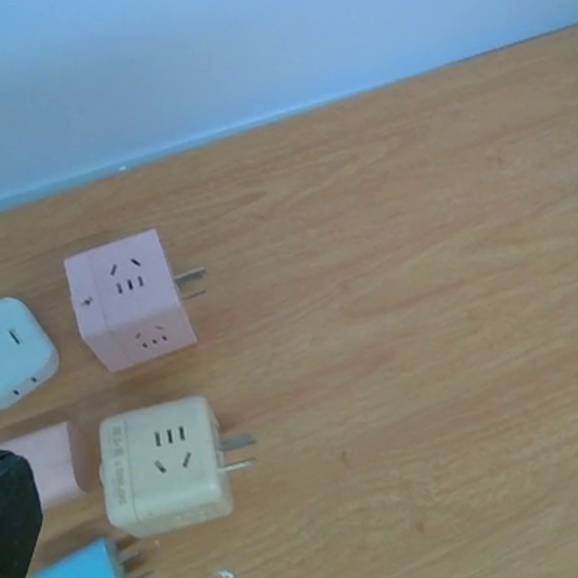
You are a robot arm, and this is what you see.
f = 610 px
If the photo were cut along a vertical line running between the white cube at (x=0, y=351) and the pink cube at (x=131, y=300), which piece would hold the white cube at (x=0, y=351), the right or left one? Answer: left
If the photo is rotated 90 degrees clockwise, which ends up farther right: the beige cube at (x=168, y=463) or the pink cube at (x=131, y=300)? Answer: the pink cube
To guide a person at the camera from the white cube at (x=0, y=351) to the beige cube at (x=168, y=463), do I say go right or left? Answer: right
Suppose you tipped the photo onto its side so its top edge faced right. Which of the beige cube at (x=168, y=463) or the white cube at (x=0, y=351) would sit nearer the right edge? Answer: the white cube
